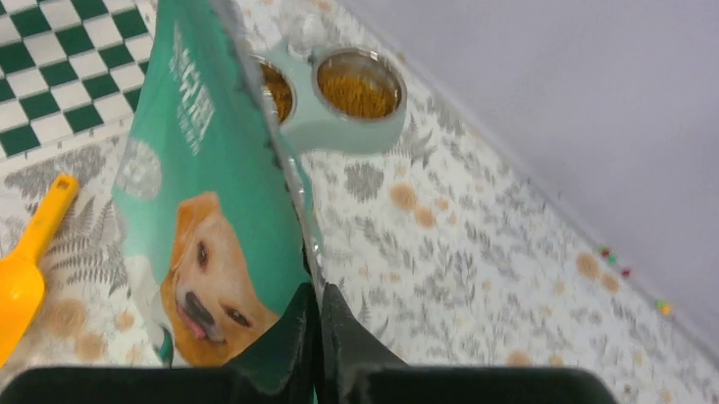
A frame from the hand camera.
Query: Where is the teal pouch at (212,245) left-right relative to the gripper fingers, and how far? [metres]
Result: Approximately 0.050m left.
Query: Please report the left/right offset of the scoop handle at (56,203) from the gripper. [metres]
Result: Estimate: 0.281m left.
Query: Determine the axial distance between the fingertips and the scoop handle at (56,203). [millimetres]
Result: Still 234mm.
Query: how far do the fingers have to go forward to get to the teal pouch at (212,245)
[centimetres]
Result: Estimated 4.3cm.
